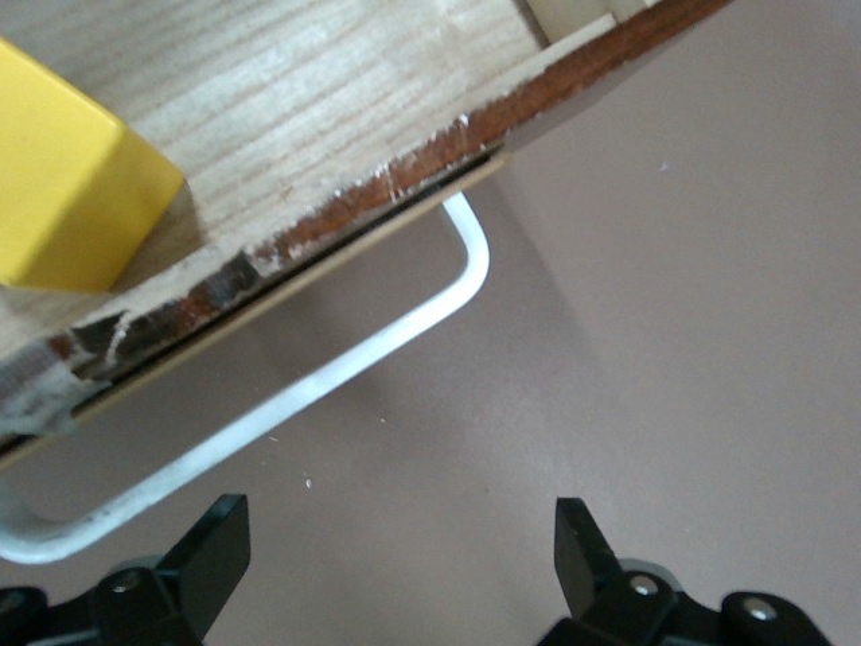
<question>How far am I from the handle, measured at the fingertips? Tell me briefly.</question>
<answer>10.4 centimeters away.</answer>
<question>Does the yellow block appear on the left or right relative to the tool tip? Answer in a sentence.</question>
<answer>It's left for the yellow block.</answer>
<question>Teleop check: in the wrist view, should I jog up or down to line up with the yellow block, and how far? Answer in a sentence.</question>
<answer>The yellow block is 10.0 centimeters up.</answer>
